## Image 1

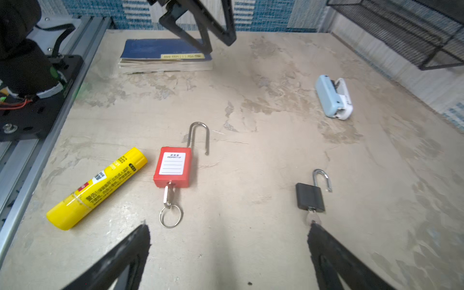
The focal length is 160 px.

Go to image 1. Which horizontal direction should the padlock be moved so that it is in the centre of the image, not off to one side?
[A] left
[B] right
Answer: [A]
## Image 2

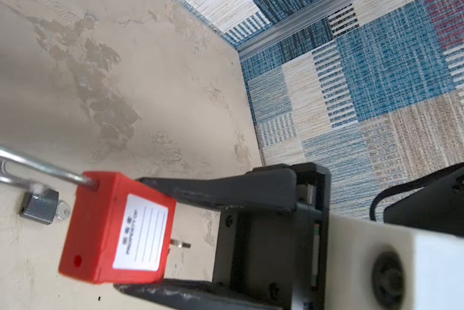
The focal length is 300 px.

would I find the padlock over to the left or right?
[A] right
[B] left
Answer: [B]
